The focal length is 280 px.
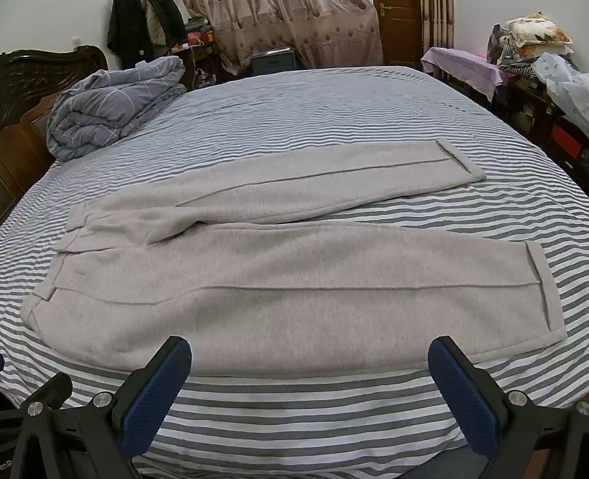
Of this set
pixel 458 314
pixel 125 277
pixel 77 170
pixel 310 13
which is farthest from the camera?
pixel 310 13

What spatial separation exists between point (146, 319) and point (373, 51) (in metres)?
3.598

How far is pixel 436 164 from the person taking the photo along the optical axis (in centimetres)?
46.2

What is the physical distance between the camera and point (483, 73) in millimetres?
1460

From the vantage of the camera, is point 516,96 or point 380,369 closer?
point 380,369

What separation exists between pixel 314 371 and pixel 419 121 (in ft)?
2.134

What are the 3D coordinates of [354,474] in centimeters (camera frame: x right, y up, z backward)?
(5.0, -20.6, -18.0)

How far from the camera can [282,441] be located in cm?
20.4

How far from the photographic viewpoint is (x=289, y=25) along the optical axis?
2.532 metres

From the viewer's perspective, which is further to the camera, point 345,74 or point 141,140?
point 345,74

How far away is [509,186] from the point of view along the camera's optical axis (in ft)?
1.314

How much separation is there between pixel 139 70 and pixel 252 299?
1298mm

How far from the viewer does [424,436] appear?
7.22 inches

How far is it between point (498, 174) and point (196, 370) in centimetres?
58.7

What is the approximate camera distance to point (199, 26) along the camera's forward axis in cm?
238.7

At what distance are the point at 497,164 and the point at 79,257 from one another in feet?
2.698

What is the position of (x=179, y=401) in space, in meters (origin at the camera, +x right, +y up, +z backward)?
(-0.121, -0.163, -0.236)

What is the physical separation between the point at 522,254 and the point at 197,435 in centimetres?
44.2

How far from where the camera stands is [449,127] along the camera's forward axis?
60.1 cm

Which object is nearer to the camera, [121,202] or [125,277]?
[125,277]

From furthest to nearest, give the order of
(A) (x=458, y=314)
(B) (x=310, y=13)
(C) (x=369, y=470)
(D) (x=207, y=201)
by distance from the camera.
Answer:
(B) (x=310, y=13) → (D) (x=207, y=201) → (A) (x=458, y=314) → (C) (x=369, y=470)

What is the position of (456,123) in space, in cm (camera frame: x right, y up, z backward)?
(42.8, 31.8, -61.8)

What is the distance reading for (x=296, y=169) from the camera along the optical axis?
0.491 meters
